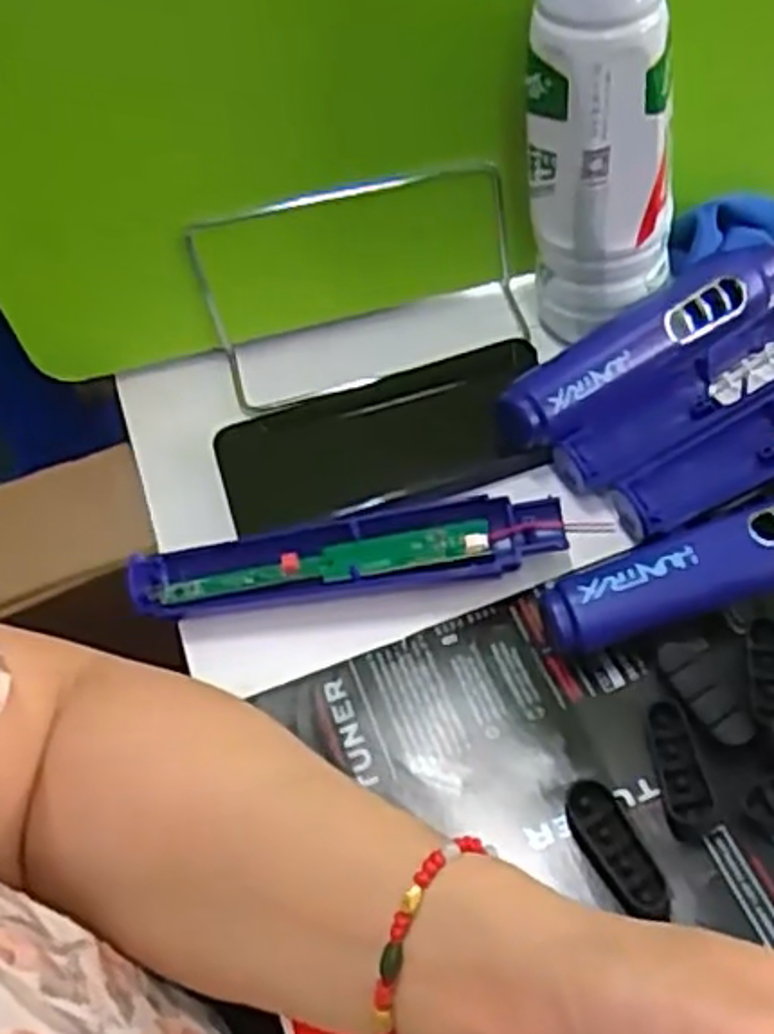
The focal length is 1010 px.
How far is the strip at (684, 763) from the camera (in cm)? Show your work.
Edges: (659, 701), (699, 840)
Actual span ≈ 5.1 cm
Span in the image = sqrt((699 - 659)^2 + (840 - 701)^2) = 145 px
Distance = focal length * actual span / span in the image = 1010 * 5.1 / 145 = 35.5 cm
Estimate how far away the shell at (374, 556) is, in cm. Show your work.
Edges: (129, 592), (564, 525)
Actual span ≈ 18.2 cm
Span in the image = sqrt((564 - 129)^2 + (592 - 525)^2) = 440 px
Distance = focal length * actual span / span in the image = 1010 * 18.2 / 440 = 41.8 cm
